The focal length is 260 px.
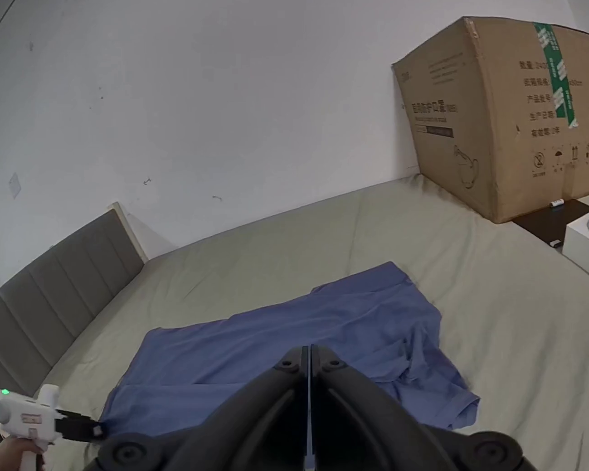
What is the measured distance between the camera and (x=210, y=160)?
3.662ft

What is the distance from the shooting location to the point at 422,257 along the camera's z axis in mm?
511

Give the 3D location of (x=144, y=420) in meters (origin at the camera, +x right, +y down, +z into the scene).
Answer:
(-0.281, 0.336, 0.340)

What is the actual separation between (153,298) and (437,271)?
87.3 centimetres

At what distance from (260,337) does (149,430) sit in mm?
281

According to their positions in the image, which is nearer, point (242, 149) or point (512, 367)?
point (512, 367)

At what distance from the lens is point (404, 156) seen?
104.2 centimetres

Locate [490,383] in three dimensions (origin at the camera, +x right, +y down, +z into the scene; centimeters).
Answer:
(24.3, 18.4, 22.2)

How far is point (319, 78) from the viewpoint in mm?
941

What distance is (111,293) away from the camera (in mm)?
1015

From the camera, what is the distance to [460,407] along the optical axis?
0.211 meters

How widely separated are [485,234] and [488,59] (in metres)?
0.401

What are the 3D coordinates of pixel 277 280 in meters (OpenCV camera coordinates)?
(-0.044, 0.113, 0.637)

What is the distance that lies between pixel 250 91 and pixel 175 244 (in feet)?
2.843

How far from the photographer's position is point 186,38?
2.882 ft

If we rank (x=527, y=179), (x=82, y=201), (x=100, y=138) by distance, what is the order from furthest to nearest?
(x=82, y=201) > (x=100, y=138) > (x=527, y=179)

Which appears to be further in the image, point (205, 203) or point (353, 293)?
point (205, 203)

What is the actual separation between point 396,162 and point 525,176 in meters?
0.644

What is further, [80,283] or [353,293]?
[80,283]

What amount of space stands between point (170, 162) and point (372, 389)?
1296 mm

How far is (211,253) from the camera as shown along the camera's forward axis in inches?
40.02

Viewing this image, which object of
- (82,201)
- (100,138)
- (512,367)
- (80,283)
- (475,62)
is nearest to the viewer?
(512,367)

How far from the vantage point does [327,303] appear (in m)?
0.486
